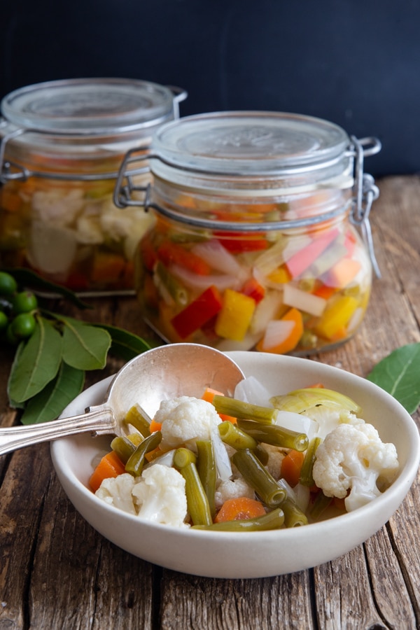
The green bean at pixel (249, 523): how long?
That's around 0.034 metres.
How far is the cauliflower floret at pixel (354, 464) from where the picture was taken?
About 0.417 metres.
Any idea how wide the pickled vegetable in jar at pixel (255, 234) is?
0.113 metres wide.
